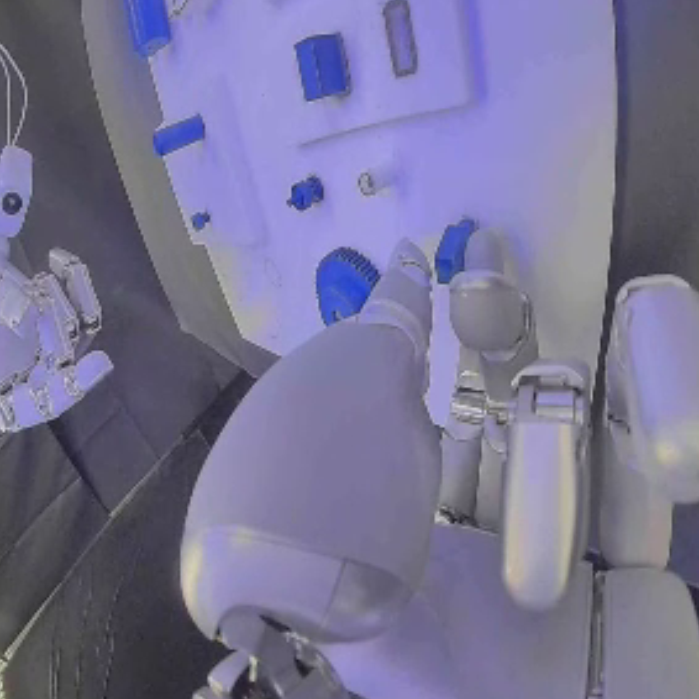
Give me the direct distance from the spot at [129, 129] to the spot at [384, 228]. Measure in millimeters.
470 millimeters

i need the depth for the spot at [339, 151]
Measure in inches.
6.6 inches

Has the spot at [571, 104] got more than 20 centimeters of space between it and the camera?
No

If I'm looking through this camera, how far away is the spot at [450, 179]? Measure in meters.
0.132 meters

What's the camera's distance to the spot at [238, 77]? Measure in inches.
7.4 inches

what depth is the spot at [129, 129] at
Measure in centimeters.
40.9 centimeters

